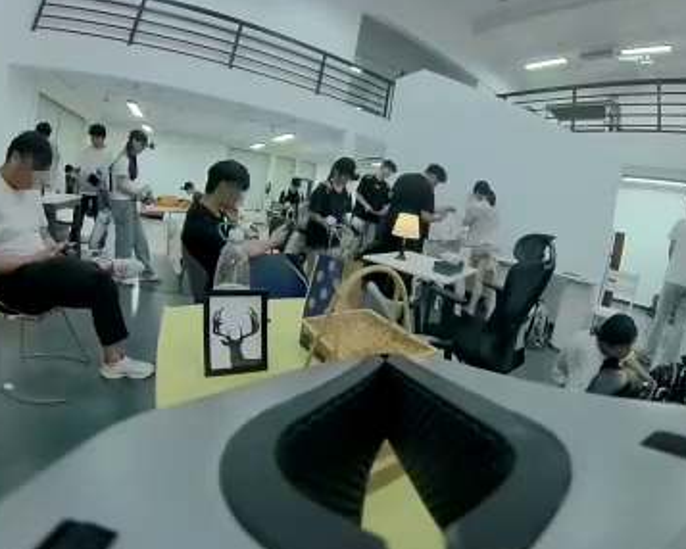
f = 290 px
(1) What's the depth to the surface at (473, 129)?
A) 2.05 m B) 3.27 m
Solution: B
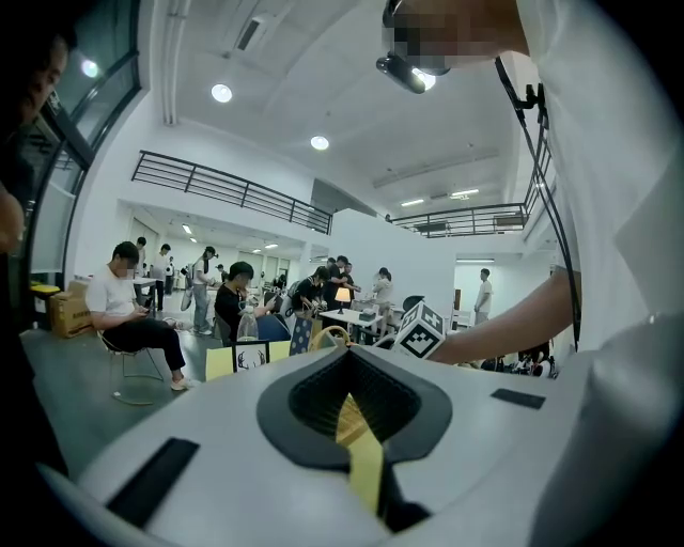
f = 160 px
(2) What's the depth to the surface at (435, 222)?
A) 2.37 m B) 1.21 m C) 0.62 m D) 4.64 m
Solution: D
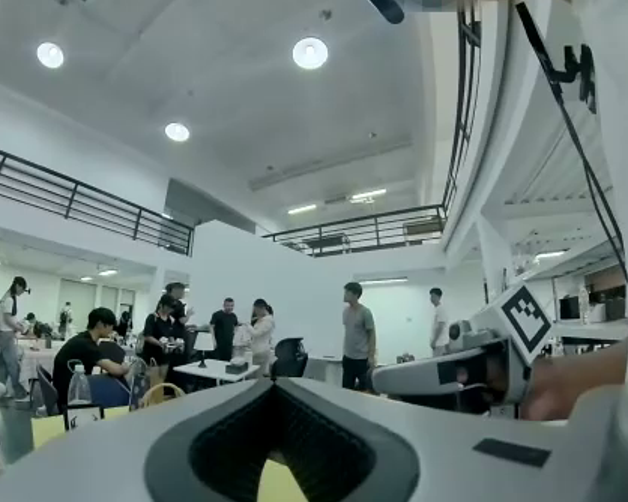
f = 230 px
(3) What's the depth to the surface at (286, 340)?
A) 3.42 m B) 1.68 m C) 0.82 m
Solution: B
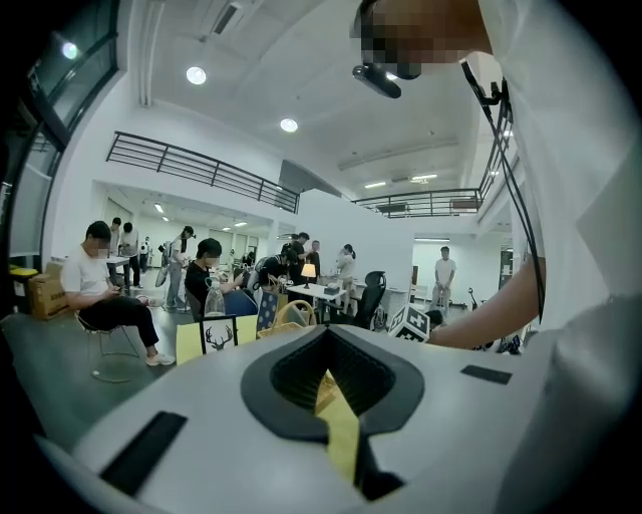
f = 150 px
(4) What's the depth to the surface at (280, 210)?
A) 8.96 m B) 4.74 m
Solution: B
